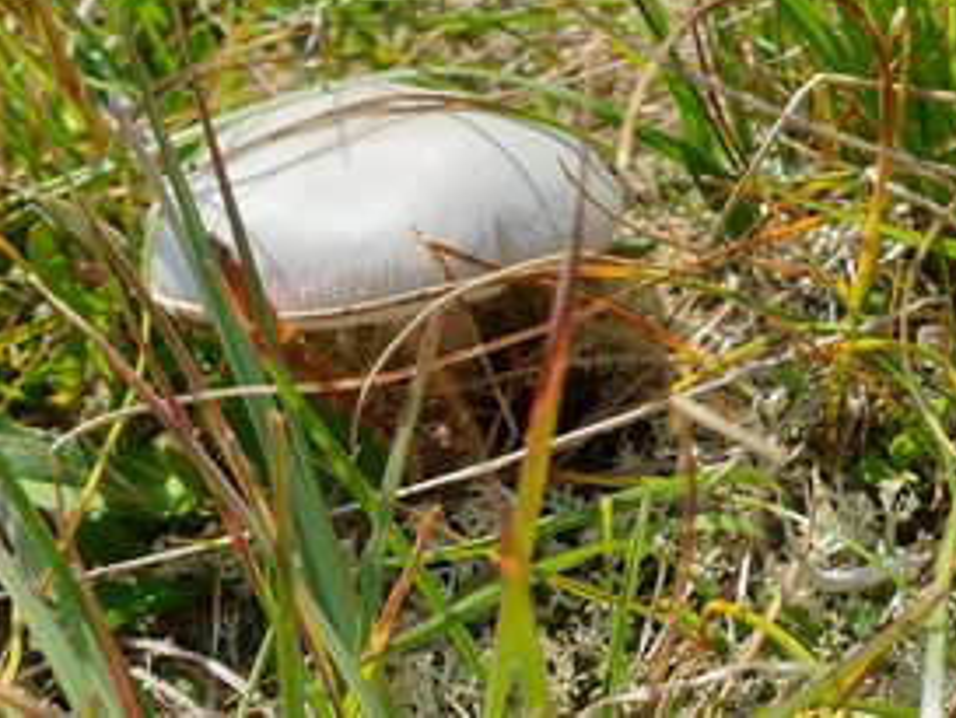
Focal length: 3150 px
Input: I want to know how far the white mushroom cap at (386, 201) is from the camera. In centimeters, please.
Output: It's roughly 45.3 cm from the lens.
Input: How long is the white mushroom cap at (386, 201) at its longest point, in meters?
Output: Around 0.067 m long.
